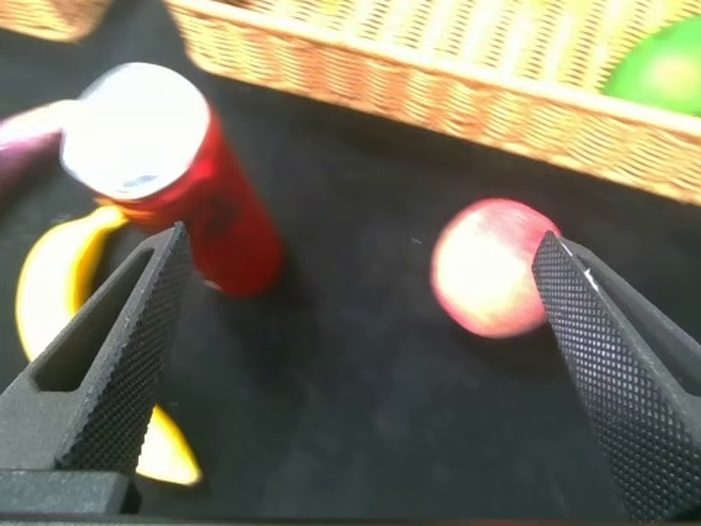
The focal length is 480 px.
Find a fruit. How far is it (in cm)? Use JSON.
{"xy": [491, 238], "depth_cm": 23.0}
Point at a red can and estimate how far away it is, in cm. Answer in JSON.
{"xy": [146, 152], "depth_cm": 16.8}
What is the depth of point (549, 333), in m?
0.28
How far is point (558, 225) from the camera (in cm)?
29.5
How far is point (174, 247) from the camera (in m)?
0.12
